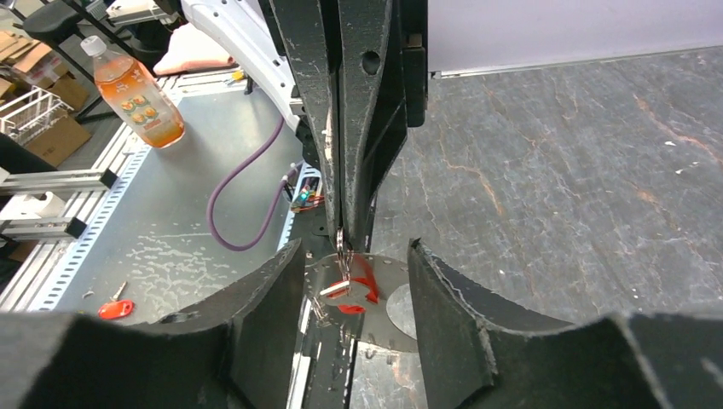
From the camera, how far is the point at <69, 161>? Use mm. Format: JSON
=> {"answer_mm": 2225}
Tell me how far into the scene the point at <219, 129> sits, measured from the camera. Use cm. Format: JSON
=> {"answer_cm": 70.4}
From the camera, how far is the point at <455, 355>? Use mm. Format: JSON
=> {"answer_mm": 77}
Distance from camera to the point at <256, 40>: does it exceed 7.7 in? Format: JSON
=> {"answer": true}
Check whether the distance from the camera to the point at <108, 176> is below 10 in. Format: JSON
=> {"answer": false}
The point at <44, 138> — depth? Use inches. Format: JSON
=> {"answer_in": 83.2}
